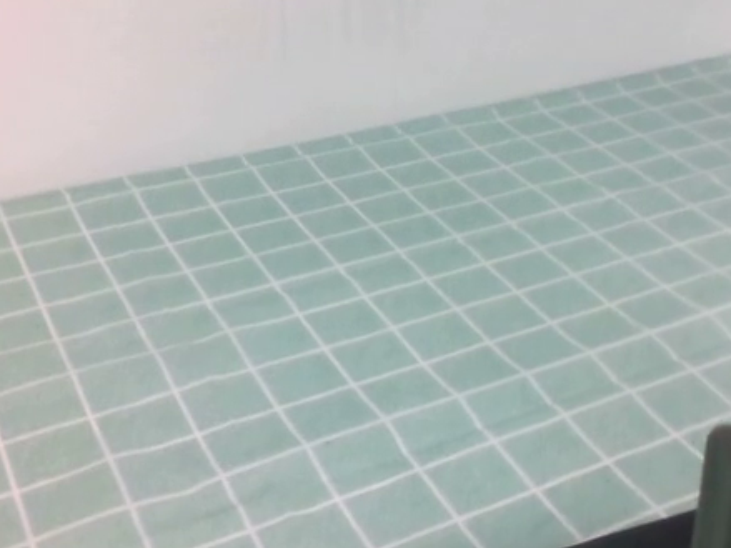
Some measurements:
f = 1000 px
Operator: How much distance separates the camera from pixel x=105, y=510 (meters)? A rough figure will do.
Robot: It's roughly 0.48 m from the lens.
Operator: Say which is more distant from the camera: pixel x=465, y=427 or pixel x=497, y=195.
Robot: Pixel x=497, y=195 is the more distant one.
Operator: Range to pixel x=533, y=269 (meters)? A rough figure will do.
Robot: Roughly 0.66 m.
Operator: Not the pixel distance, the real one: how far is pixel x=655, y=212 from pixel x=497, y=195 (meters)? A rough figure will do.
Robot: Around 0.11 m, point to point.
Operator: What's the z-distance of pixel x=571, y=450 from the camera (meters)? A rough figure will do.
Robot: Maybe 0.52 m.
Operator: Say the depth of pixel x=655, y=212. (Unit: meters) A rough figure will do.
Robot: Pixel x=655, y=212 sits about 0.71 m away.
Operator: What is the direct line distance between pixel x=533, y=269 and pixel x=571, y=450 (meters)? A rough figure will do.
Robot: Best guess: 0.17 m.
